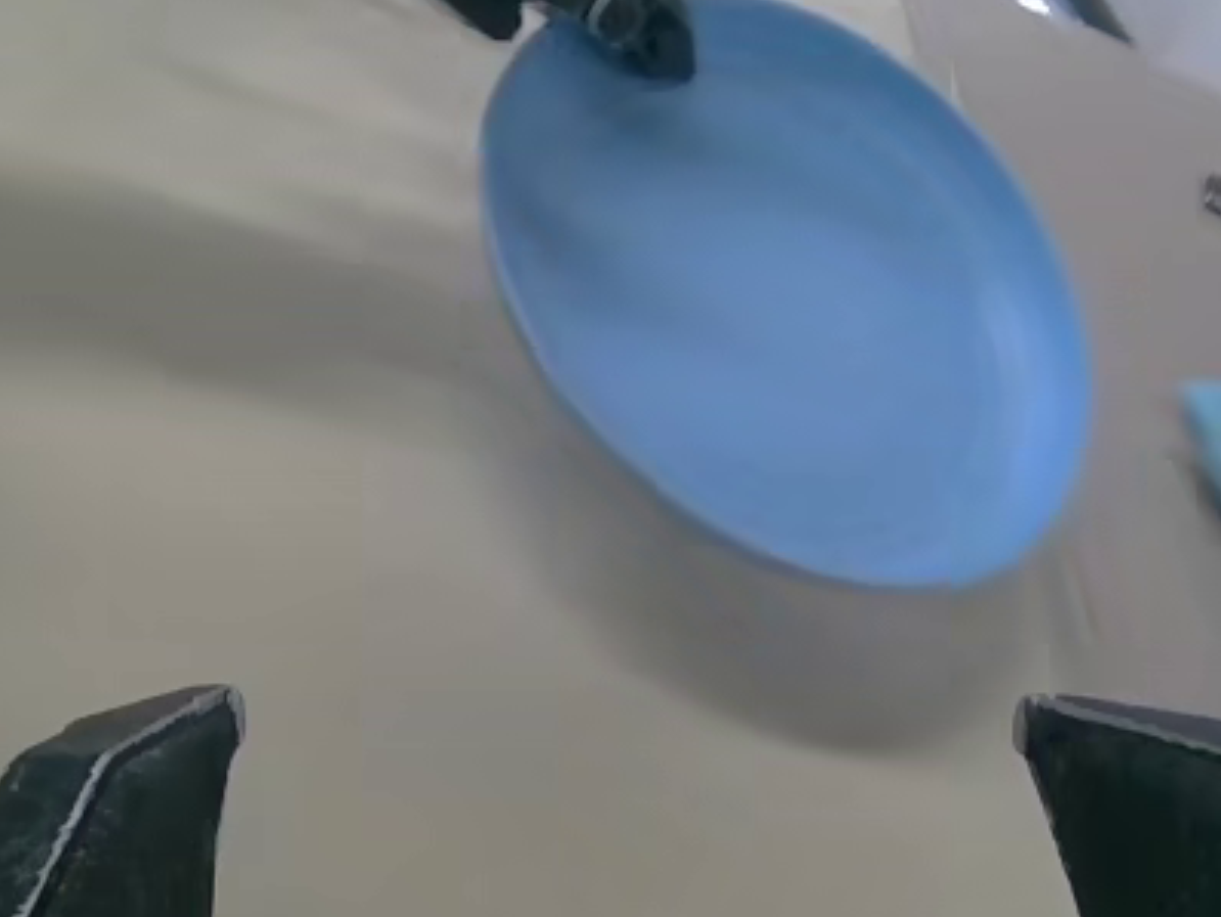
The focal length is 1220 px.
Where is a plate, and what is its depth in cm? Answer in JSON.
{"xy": [805, 289], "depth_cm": 37.4}
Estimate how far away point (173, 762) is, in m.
0.082
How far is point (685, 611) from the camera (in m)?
0.323
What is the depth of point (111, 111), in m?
0.343
